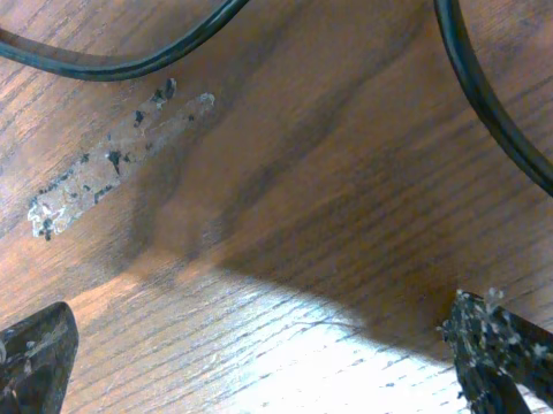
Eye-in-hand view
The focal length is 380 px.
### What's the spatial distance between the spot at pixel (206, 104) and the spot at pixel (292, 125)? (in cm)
2.6 cm

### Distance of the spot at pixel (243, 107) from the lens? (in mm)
105 mm

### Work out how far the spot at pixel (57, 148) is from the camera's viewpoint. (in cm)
12.2 cm

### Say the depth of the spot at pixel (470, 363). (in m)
0.088 m

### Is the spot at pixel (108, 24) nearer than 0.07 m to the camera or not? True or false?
false

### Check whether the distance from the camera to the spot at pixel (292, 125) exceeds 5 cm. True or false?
true

